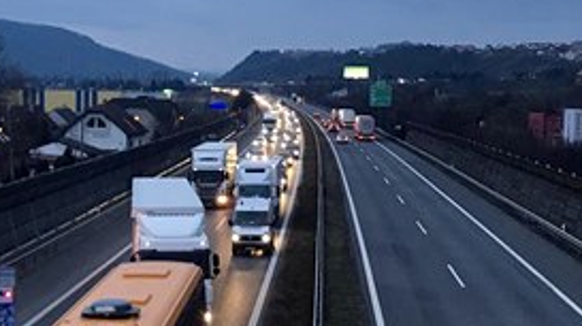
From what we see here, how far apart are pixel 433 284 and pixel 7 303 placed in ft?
57.2

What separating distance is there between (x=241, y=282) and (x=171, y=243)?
2.51m

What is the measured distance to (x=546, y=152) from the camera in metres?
80.8

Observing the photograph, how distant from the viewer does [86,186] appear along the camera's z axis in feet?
162

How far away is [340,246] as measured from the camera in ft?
140

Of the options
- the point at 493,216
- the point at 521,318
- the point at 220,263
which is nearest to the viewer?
the point at 521,318

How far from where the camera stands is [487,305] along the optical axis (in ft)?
101

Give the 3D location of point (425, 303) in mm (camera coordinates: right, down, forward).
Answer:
(3502, 3696, 31128)

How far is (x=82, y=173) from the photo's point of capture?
48.8 m

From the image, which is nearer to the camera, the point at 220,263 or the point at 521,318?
the point at 521,318

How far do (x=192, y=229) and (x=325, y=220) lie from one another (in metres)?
15.9

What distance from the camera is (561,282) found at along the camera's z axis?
35.0 meters

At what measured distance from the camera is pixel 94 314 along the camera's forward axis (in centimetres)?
1497

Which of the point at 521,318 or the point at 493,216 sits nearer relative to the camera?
the point at 521,318

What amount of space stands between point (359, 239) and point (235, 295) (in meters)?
12.8

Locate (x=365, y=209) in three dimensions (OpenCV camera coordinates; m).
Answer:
(3.43, 2.19, 54.95)

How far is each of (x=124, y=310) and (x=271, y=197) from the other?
93.6ft

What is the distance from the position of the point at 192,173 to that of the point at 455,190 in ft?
54.5

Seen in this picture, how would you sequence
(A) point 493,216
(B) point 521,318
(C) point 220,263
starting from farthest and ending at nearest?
(A) point 493,216 > (C) point 220,263 > (B) point 521,318

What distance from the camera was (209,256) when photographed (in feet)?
109

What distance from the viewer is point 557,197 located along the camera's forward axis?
156 ft

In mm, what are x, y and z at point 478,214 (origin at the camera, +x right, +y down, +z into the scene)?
(8353, 2320, 53703)

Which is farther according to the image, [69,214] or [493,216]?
[493,216]
